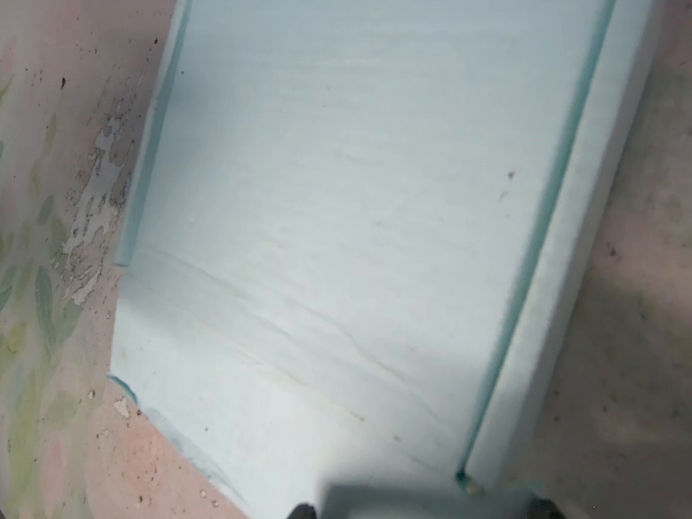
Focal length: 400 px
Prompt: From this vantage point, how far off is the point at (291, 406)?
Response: 10.6 centimeters.

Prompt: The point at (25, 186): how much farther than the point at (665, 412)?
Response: 28.1 centimeters.

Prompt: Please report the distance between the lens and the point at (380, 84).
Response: 10.2 centimeters.

